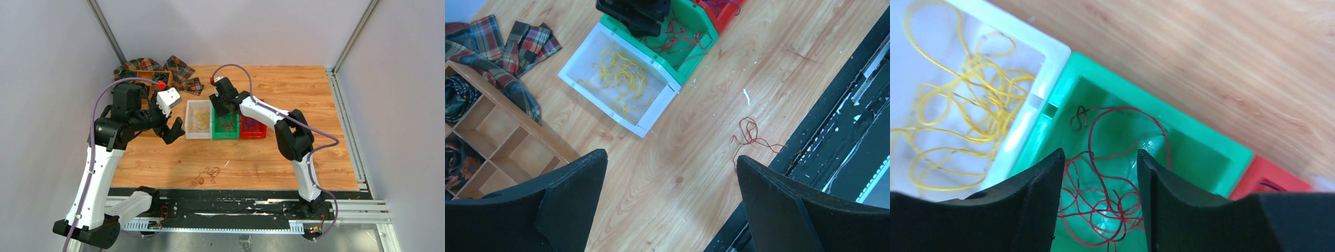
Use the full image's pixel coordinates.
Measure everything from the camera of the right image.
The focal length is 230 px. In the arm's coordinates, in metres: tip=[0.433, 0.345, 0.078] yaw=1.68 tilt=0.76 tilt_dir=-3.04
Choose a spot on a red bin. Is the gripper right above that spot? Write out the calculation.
Red bin: at (1267, 176)
Where the gripper would land: (1103, 139)
Offset right in the picture ≈ 0.099 m
Offset up in the picture ≈ -0.009 m
Picture right, in the arm's axes = (cos(yaw), sin(yaw)) = (cos(1.68), sin(1.68)) = (-0.109, 0.994)
Picture up, in the arm's axes = (-sin(yaw), cos(yaw)) = (-0.994, -0.109)
Move = offset right · picture right + offset up · picture up = 0.099 · (-0.109, 0.994) + (-0.009) · (-0.994, -0.109) = (-0.002, 0.099) m
Target = tip + move = (0.433, 0.345) + (-0.002, 0.099) = (0.431, 0.444) m
Distance to move = √((-0.002)² + 0.099²) = 0.099 m
Lined up (within 0.02 m)? 0.099 ≥ 0.02, so no
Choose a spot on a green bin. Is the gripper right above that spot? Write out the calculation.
Green bin: at (1184, 126)
Where the gripper would land: (1103, 139)
Offset right in the picture ≈ 0.048 m
Offset up in the picture ≈ 0.021 m
Picture right, in the arm's axes = (cos(yaw), sin(yaw)) = (cos(1.68), sin(1.68)) = (-0.109, 0.994)
Picture up, in the arm's axes = (-sin(yaw), cos(yaw)) = (-0.994, -0.109)
Move = offset right · picture right + offset up · picture up = 0.048 · (-0.109, 0.994) + 0.021 · (-0.994, -0.109) = (-0.026, 0.045) m
Target = tip + move = (0.433, 0.345) + (-0.026, 0.045) = (0.407, 0.390) m
Distance to move = √((-0.026)² + 0.045²) = 0.052 m
Lined up (within 0.02 m)? 0.052 ≥ 0.02, so no
